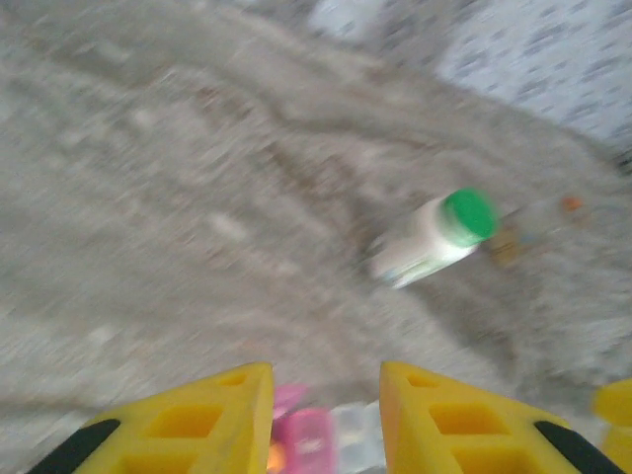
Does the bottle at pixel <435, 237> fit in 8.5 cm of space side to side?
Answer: Yes.
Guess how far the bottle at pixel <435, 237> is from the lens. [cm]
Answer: That's 27.6 cm.
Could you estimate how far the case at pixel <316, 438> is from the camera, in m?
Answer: Estimated at 0.246 m.
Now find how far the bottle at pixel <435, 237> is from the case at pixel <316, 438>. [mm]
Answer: Best guess: 157 mm.
